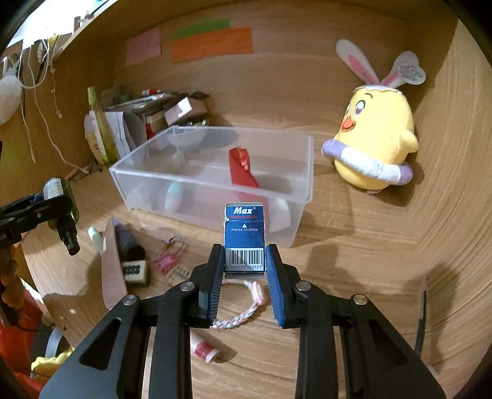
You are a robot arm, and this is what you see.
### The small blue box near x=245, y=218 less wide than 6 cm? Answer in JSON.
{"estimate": true}

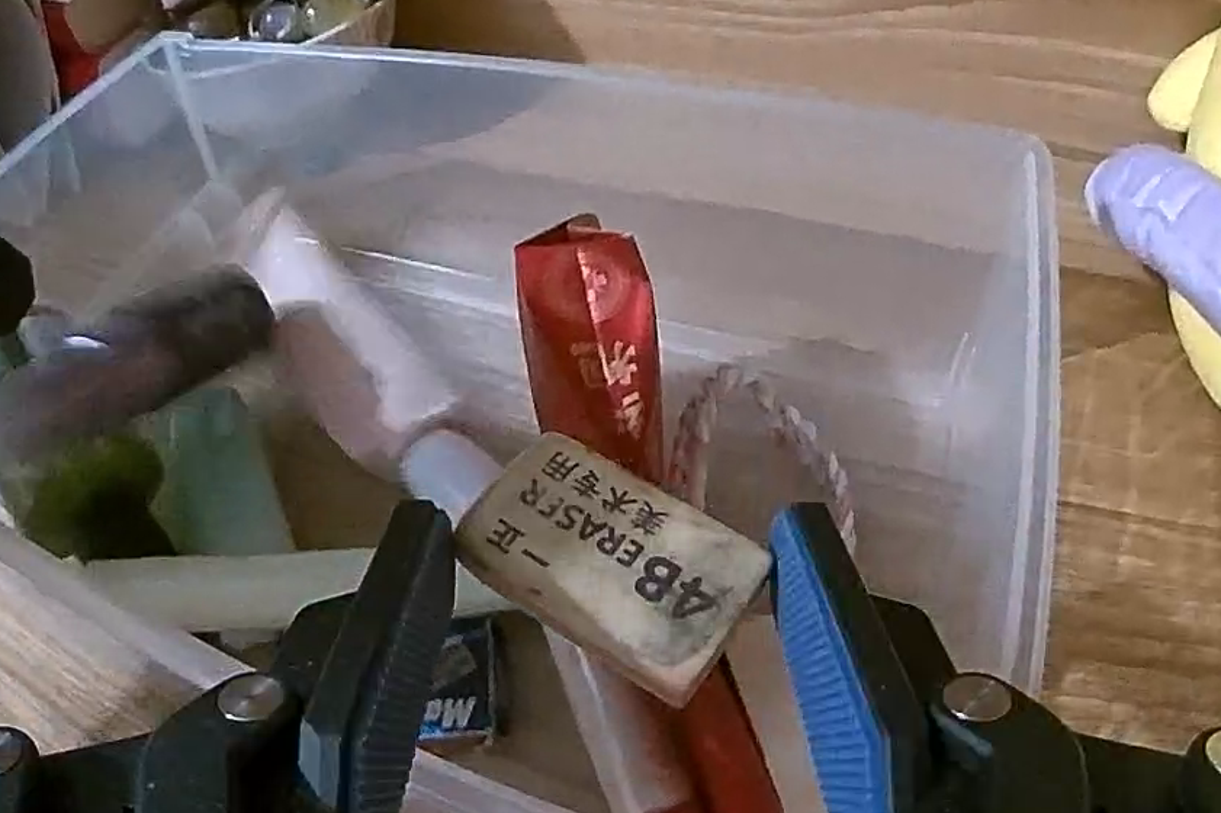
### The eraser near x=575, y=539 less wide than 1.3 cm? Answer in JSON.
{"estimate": false}

